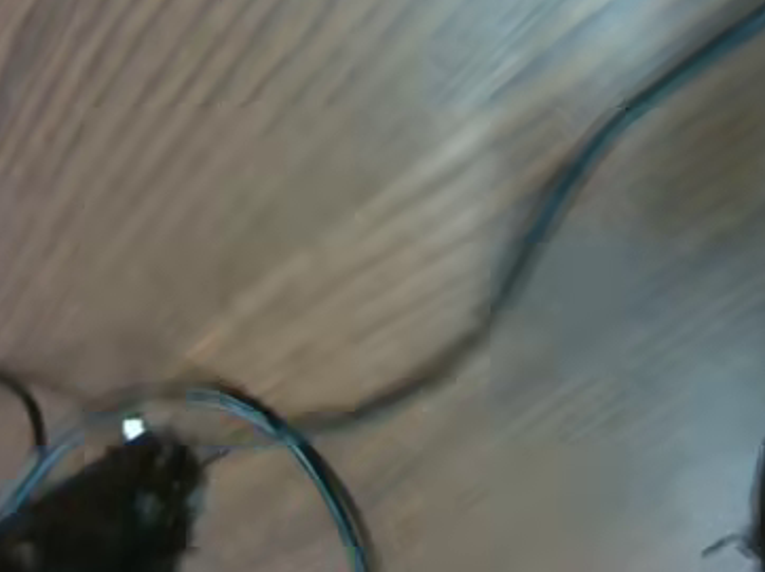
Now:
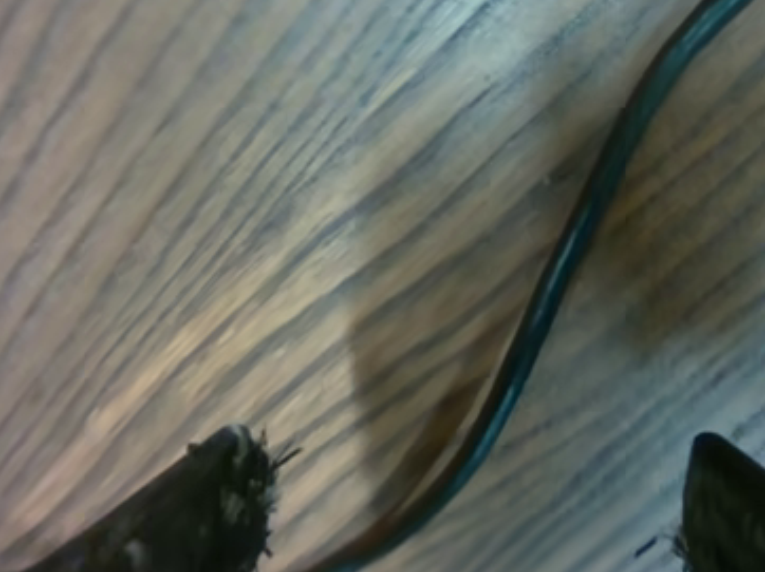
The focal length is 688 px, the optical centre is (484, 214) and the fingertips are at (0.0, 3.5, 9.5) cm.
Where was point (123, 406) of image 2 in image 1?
[263, 295]
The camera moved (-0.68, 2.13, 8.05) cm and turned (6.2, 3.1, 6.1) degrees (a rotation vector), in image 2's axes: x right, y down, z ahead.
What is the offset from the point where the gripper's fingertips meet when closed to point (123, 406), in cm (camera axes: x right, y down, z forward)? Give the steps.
Match in image 1: (263, 295)
Lens distortion: small
Corrected for the turn = (263, 295) rotated by (-6.2, -3.1, -6.1) degrees = (230, 400)
Disparity in x = 230 − 123 = 107 px
Pixels from centre = 230 − 484 = -254 px
Depth = (focal length × move right − pixels from centre × move ahead) ÷ disparity = (688 × (-0.68) − (-254) × 8.05) ÷ 107 = (-467.84 − (-2044.7)) ÷ 107 = 1576.86 ÷ 107 = 14.7 cm
Right of the camera = (x − centre x) × depth ÷ focal length = (123 − 484) × 14.7 ÷ 688 = -7.7 cm
Down from the camera = (y − centre y) × depth ÷ focal length = (406 − 214) × 14.7 ÷ 688 = 4.1 cm
Offset = (right, down, depth) − fingertips = (-7.7, 4.1, 14.7) − (0.0, 3.5, 9.5) = (-7.7, 0.6, 5.2) cm
Between the fingers? no
